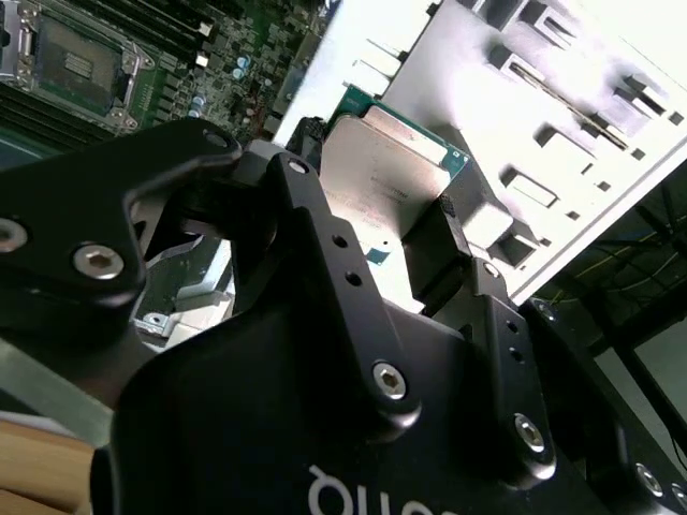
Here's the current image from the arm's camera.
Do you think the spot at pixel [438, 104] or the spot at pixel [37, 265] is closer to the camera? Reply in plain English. In the comparison between the spot at pixel [438, 104] and the spot at pixel [37, 265], the closer to the camera is the spot at pixel [37, 265].
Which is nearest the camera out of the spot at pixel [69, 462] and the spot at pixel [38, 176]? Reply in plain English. Between the spot at pixel [38, 176] and the spot at pixel [69, 462], the nearer to the camera turns out to be the spot at pixel [38, 176].
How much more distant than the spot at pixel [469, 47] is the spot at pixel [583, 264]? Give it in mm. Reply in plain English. The camera's distance to the spot at pixel [583, 264] is greater than its distance to the spot at pixel [469, 47] by 1176 millimetres.
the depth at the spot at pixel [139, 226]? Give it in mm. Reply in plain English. The spot at pixel [139, 226] appears at a camera distance of 87 millimetres.
